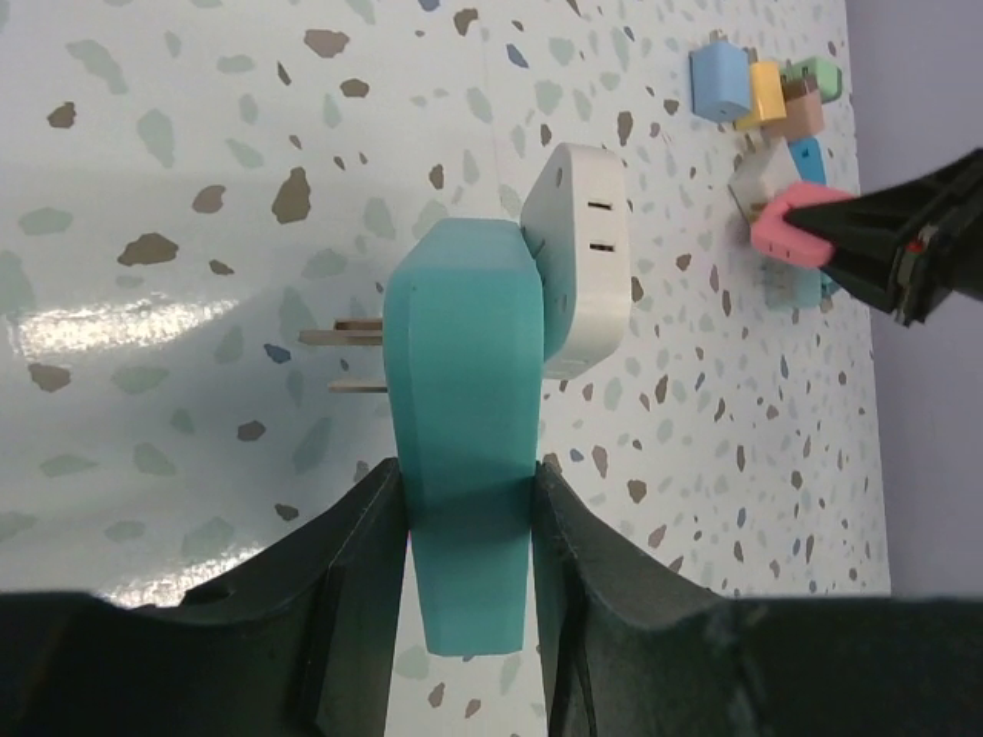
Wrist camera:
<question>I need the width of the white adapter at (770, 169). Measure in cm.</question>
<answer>About 3.8cm</answer>
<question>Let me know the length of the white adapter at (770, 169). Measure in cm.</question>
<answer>About 5.7cm</answer>
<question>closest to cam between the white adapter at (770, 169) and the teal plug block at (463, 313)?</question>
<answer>The teal plug block</answer>
